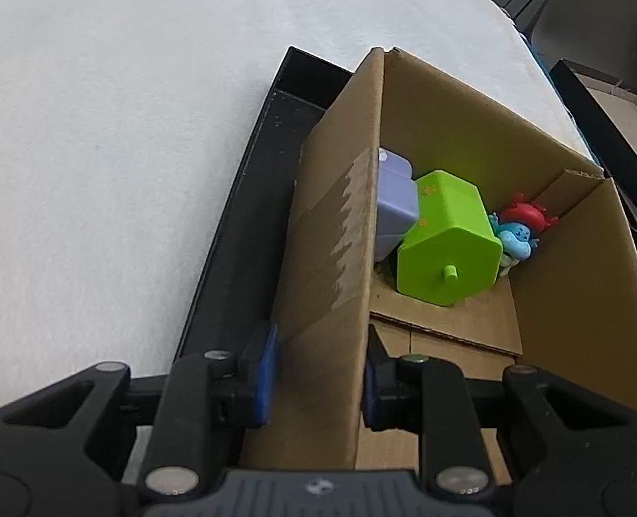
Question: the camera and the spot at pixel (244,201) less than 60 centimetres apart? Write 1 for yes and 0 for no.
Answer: 1

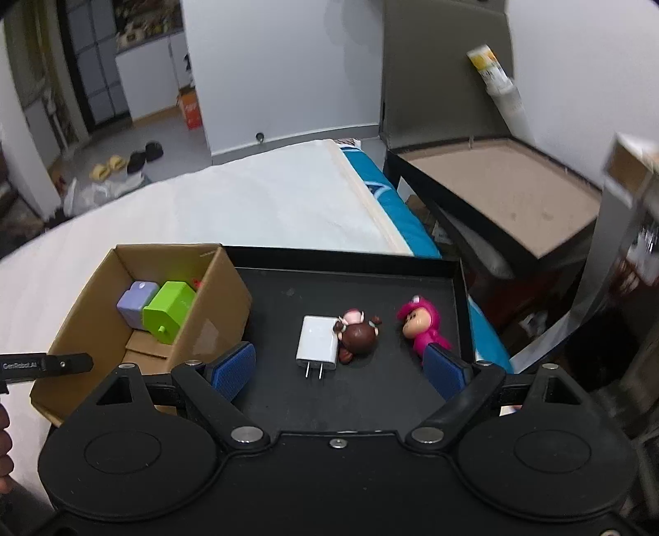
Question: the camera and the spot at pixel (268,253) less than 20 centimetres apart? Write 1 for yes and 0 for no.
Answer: 0

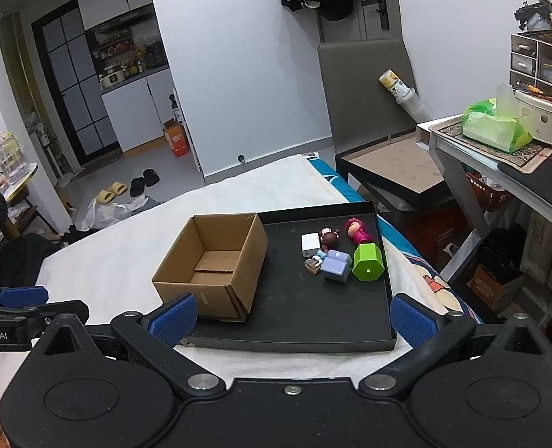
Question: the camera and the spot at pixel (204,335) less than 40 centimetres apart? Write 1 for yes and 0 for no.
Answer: 0

